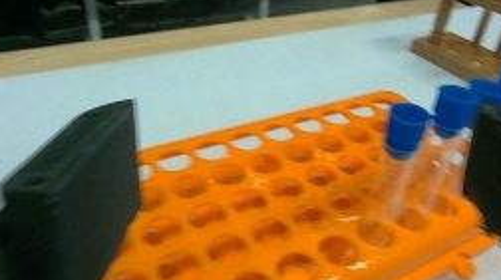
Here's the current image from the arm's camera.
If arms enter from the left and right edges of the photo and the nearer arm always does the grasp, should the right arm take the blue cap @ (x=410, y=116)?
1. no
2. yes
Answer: 2
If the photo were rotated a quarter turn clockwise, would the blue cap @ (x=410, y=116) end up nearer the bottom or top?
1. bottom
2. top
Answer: 1
